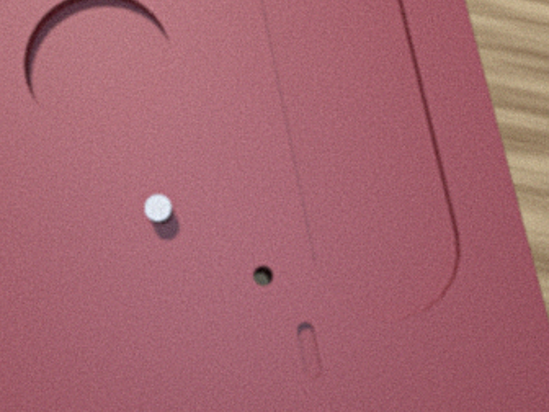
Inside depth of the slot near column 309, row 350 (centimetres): 0.3
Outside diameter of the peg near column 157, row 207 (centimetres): 0.7
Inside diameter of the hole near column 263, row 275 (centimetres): 0.6
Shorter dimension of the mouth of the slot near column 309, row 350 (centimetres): 0.5
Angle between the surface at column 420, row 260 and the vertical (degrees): 90
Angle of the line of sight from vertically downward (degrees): 9
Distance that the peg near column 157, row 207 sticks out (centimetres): 0.8
